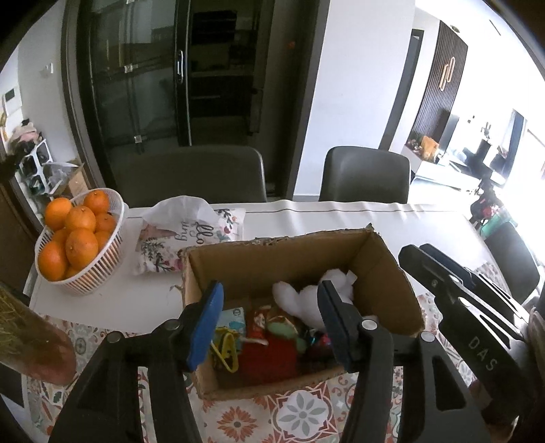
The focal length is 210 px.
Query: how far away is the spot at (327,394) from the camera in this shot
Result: That's 23.2 centimeters.
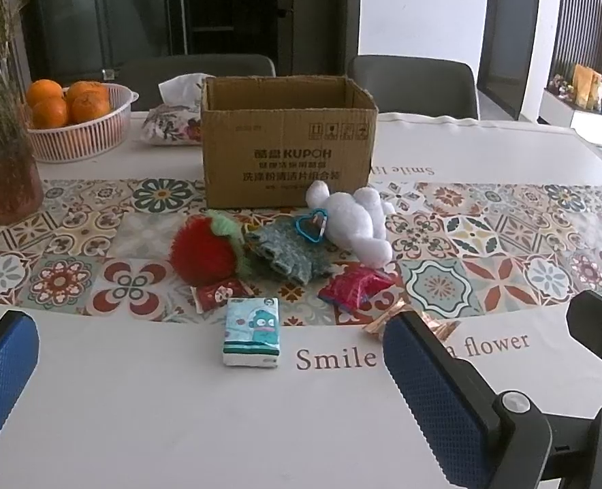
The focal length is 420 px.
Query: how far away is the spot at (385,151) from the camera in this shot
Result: That's 77.1 centimeters.
